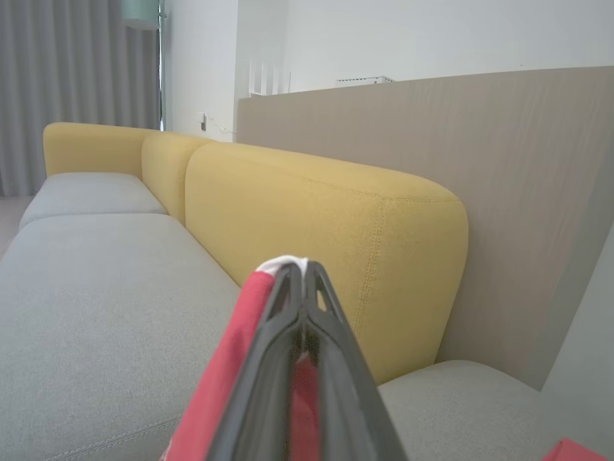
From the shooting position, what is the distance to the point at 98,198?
1.462 metres

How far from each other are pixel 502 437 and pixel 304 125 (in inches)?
41.31

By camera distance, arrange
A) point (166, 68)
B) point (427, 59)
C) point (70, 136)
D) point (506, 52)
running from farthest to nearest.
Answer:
point (166, 68) → point (70, 136) → point (427, 59) → point (506, 52)

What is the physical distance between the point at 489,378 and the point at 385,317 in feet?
0.714

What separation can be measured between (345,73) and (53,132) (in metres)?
2.080

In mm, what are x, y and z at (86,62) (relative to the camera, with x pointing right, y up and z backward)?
(-1979, 1513, -2752)

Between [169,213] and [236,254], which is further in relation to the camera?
[169,213]

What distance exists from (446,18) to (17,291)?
1.322 m

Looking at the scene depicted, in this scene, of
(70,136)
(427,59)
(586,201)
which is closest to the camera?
(586,201)

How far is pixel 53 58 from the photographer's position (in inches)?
102.75

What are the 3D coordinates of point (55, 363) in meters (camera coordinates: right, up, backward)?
(-0.382, -0.202, -0.446)

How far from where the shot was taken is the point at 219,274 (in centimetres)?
85.2

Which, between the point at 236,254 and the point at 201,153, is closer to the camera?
the point at 236,254

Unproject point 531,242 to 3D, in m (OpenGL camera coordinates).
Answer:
(0.417, -0.023, -0.580)

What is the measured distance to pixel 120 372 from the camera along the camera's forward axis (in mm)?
452

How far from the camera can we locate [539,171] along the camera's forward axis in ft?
1.853

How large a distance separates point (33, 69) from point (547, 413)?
12.439ft

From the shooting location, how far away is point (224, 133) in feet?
5.842

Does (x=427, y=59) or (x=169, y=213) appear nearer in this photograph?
(x=427, y=59)

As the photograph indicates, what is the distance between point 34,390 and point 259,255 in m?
0.489

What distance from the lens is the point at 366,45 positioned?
3.994ft

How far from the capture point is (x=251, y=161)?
35.88 inches

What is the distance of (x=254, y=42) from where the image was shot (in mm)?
1596
